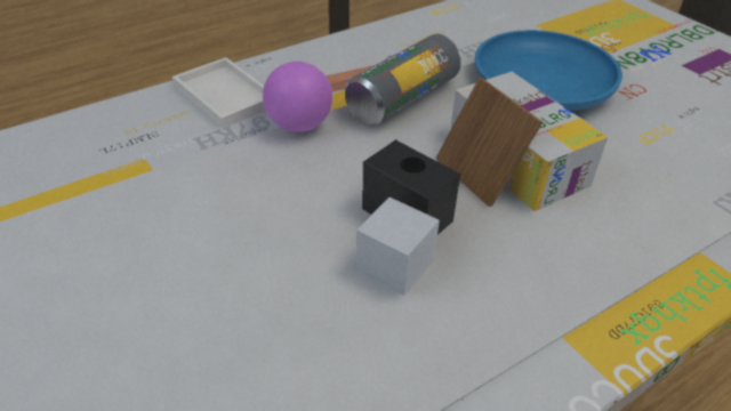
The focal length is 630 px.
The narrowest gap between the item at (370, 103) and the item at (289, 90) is 1.5 centimetres.
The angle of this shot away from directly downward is 48 deg.
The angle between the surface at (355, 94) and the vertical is 0 deg.
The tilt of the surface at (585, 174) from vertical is 0 deg.
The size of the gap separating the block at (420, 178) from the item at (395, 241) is 0.8 centimetres.
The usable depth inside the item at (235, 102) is 0.9 centimetres.
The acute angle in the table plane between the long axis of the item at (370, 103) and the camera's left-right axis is 47 deg.
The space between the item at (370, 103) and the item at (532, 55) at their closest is 1.9 centimetres.
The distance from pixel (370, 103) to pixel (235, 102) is 15.3 centimetres.
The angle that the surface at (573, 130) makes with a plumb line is 90 deg.
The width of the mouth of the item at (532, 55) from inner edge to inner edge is 15.2 centimetres.
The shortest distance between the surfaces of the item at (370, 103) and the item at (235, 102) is 7.5 centimetres.
